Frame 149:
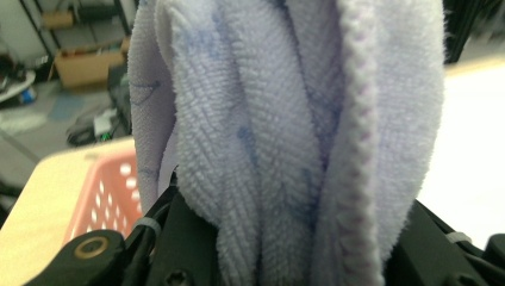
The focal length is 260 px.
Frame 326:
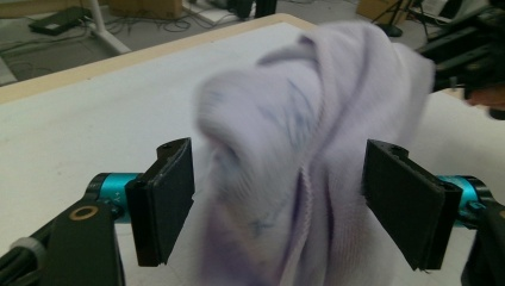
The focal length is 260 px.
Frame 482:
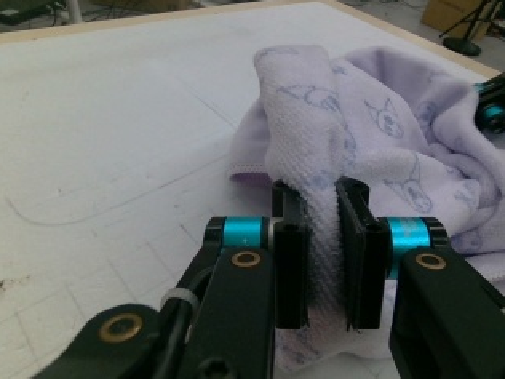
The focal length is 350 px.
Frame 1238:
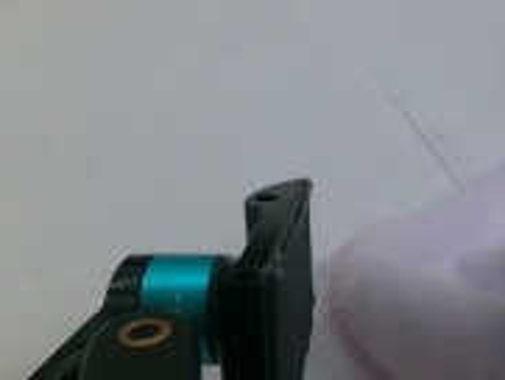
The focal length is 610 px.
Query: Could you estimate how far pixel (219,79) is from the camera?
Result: 19.1cm
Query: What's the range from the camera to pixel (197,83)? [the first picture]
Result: 6.6cm
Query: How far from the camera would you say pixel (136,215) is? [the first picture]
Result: 32.9cm
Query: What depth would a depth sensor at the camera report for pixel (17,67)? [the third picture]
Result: 29.4cm
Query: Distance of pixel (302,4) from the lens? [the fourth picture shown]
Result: 21.9cm
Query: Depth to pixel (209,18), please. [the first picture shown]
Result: 6.5cm
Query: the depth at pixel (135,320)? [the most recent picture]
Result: 7.4cm
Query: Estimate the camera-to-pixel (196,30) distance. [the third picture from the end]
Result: 202.6cm
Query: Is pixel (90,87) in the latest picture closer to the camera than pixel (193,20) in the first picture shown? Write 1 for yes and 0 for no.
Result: 0
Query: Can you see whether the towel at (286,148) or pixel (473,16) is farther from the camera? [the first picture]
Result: pixel (473,16)
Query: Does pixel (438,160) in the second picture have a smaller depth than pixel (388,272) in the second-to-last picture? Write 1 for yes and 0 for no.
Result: 0
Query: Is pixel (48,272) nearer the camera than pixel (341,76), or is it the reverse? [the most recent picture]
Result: pixel (48,272)
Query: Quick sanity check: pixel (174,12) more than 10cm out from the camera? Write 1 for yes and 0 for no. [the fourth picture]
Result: 1
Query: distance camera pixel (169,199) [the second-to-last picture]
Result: 20.6cm
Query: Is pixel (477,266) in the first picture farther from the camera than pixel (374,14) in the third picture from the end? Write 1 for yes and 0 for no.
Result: 0
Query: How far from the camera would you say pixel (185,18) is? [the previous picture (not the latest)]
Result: 41.2cm
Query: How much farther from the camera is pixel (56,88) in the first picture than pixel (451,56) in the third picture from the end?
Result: 216.5cm
